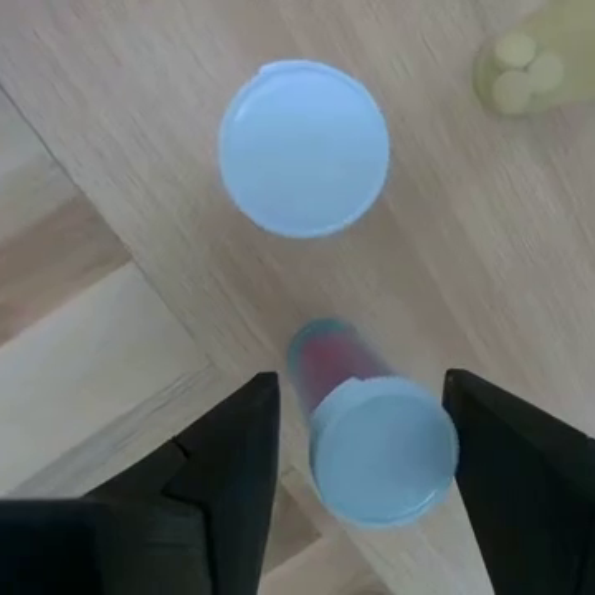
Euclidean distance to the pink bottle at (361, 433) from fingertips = 1.0 in.
